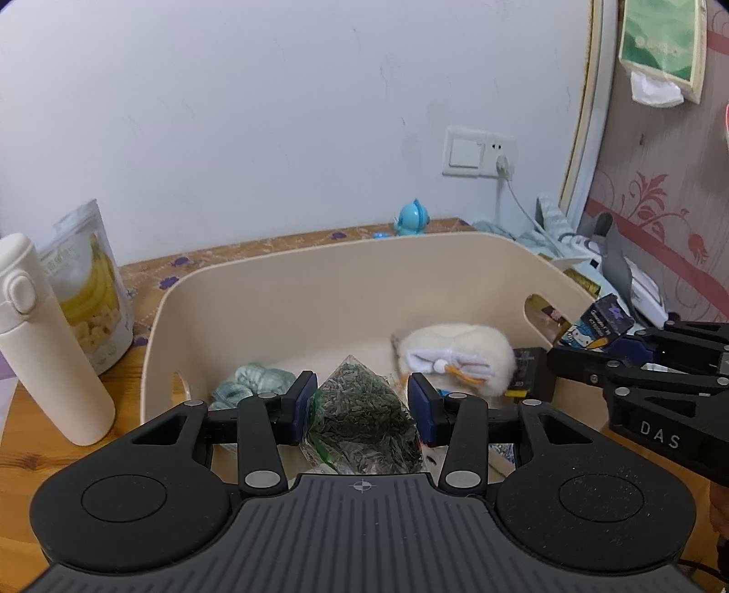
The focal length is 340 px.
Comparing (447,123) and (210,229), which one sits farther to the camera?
(447,123)

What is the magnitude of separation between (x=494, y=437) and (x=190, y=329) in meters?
0.209

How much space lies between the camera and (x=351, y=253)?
263 mm

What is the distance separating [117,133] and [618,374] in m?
0.559

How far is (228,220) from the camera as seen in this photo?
1.562 feet

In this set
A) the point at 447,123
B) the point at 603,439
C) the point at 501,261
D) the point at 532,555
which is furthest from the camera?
the point at 447,123

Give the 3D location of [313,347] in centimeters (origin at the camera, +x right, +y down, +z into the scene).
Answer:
(-4.4, 4.2, 29.8)

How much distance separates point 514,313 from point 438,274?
8.3 centimetres

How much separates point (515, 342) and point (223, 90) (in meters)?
0.463

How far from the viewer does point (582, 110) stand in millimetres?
588

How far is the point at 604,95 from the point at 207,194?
33.37 inches

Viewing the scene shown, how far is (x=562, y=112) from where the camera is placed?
1.919 ft

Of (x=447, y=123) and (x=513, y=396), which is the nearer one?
(x=513, y=396)

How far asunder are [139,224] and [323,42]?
14.55 inches

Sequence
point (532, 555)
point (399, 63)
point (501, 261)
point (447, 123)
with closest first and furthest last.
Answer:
point (532, 555) < point (501, 261) < point (399, 63) < point (447, 123)

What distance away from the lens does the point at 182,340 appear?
209mm

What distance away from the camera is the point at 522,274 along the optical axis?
0.285 m

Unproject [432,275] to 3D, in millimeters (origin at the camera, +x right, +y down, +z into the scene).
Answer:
(62, -22, 302)

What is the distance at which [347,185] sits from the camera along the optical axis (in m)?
0.520

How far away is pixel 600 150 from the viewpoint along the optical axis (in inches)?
23.79

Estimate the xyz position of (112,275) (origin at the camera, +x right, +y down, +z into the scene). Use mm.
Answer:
(-264, -25, 287)

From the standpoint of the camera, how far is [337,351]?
0.309 metres

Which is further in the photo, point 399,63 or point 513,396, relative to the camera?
point 399,63
